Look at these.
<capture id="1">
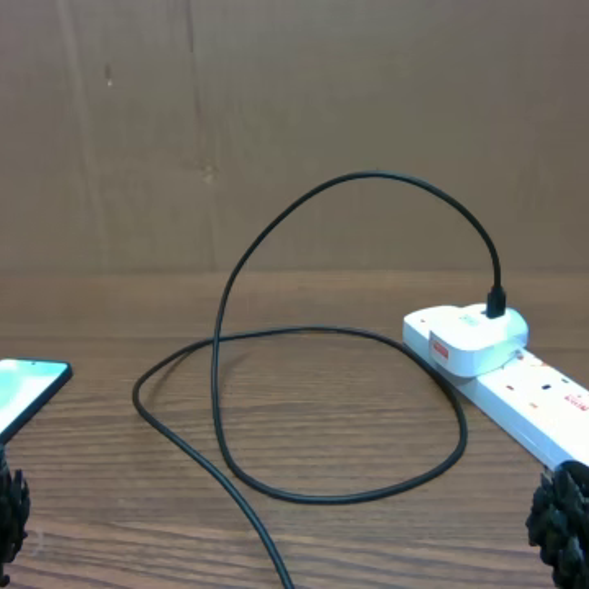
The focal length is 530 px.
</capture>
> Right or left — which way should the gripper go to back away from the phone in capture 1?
right
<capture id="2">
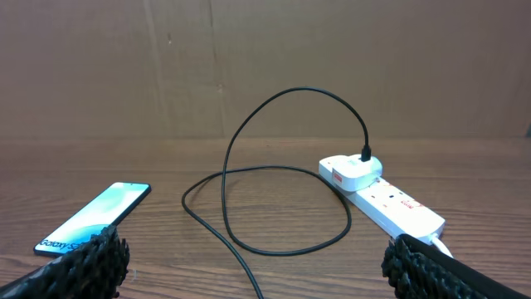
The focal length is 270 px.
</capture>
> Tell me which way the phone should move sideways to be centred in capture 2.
right
